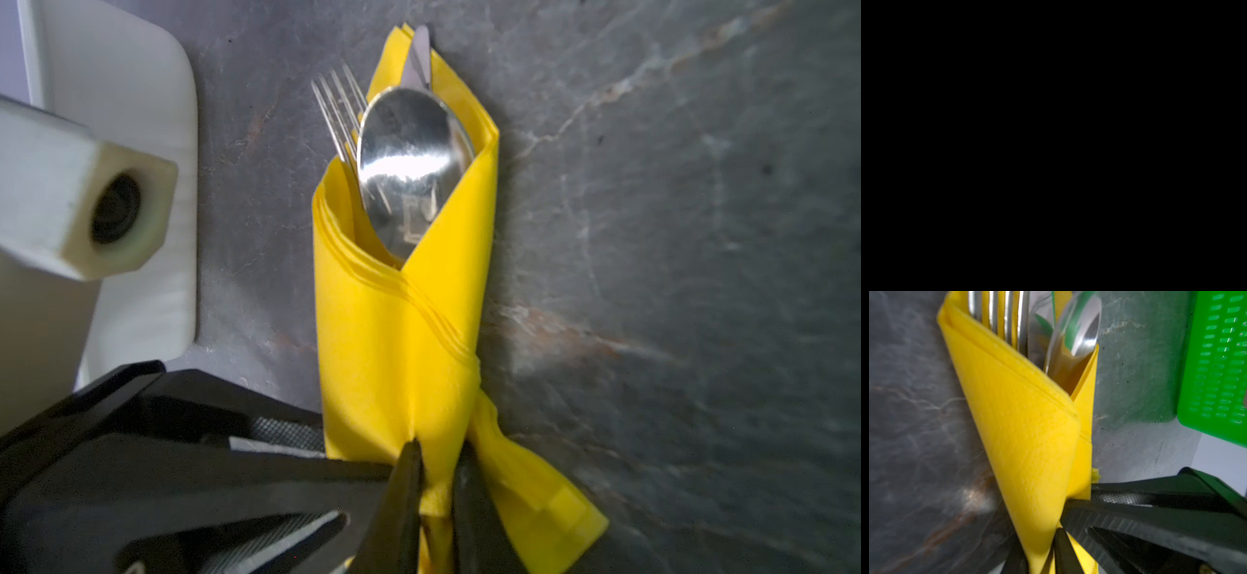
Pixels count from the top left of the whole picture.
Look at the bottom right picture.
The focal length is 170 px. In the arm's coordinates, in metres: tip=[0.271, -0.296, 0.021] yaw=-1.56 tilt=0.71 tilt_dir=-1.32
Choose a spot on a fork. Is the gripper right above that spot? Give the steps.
Fork: at (1008, 316)
Where the gripper would land: (1028, 533)
Error right in the image: about -0.010 m
Error up in the image: about 0.098 m
Image right, in the arm's axes = (cos(yaw), sin(yaw)) = (cos(-1.56), sin(-1.56)) = (0.011, -1.000)
Image up, in the arm's axes = (-sin(yaw), cos(yaw)) = (1.000, 0.011)
Move = error right * image right + error up * image up = -0.010 * (0.011, -1.000) + 0.098 * (1.000, 0.011) = (0.098, 0.011) m
Target = tip + move = (0.271, -0.296) + (0.098, 0.011) = (0.369, -0.285) m
Length of the move = sqrt(0.098^2 + 0.011^2) = 0.099 m
Lined up (within 0.02 m)? 0.099 >= 0.02, so no
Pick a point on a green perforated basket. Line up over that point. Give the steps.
Green perforated basket: at (1220, 370)
Where the gripper would land: (1028, 533)
Error right in the image: about 0.204 m
Error up in the image: about 0.089 m
Image right, in the arm's axes = (cos(yaw), sin(yaw)) = (cos(-1.56), sin(-1.56)) = (0.011, -1.000)
Image up, in the arm's axes = (-sin(yaw), cos(yaw)) = (1.000, 0.011)
Move = error right * image right + error up * image up = 0.204 * (0.011, -1.000) + 0.089 * (1.000, 0.011) = (0.091, -0.203) m
Target = tip + move = (0.271, -0.296) + (0.091, -0.203) = (0.362, -0.499) m
Length of the move = sqrt(0.091^2 + (-0.203)^2) = 0.222 m
Already lined up (within 0.02 m)? 0.222 >= 0.02, so no
